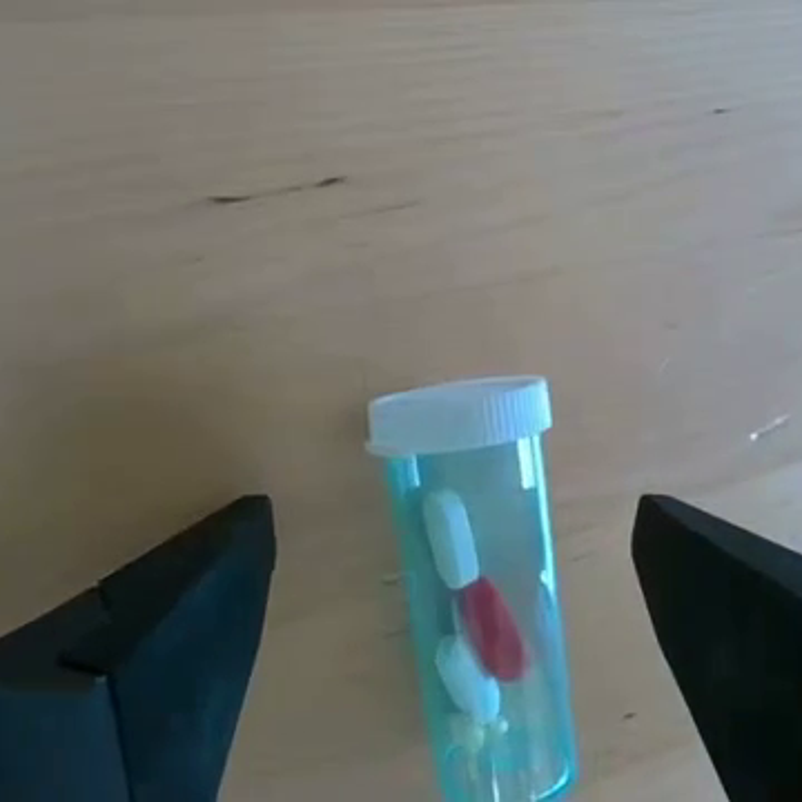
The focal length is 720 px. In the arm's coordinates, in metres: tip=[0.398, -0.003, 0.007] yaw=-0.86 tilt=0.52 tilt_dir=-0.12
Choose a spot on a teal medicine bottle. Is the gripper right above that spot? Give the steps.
Teal medicine bottle: pixel (473, 600)
Spot straight below the gripper: (447, 533)
Offset right in the image ≈ 0.004 m
Offset up in the image ≈ -0.010 m
Image right, in the arm's axes = (cos(yaw), sin(yaw)) = (cos(-0.86), sin(-0.86)) = (0.652, -0.758)
Image up, in the arm's axes = (-sin(yaw), cos(yaw)) = (0.758, 0.652)
Move = offset right · image right + offset up · image up = 0.004 · (0.652, -0.758) + (-0.010) · (0.758, 0.652) = (-0.005, -0.010) m
New position = tip + move = (0.398, -0.003) + (-0.005, -0.010) = (0.393, -0.013) m
Distance to move = √((-0.005)² + (-0.010)²) = 0.011 m
Lined up (within 0.02 m)? 0.011 < 0.02, so yes
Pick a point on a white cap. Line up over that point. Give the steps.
White cap: pixel (457, 417)
Spot straight below the gripper: (447, 533)
Offset right in the image ≈ -0.001 m
Offset up in the image ≈ 0.018 m
Image right, in the arm's axes = (cos(yaw), sin(yaw)) = (cos(-0.86), sin(-0.86)) = (0.652, -0.758)
Image up, in the arm's axes = (-sin(yaw), cos(yaw)) = (0.758, 0.652)
Move = offset right · image right + offset up · image up = -0.001 · (0.652, -0.758) + 0.018 · (0.758, 0.652) = (0.013, 0.012) m
New position = tip + move = (0.398, -0.003) + (0.013, 0.012) = (0.411, 0.009) m
Distance to move = √(0.013² + 0.012²) = 0.018 m
Lined up before moving (within 0.02 m)? 0.018 < 0.02, so yes
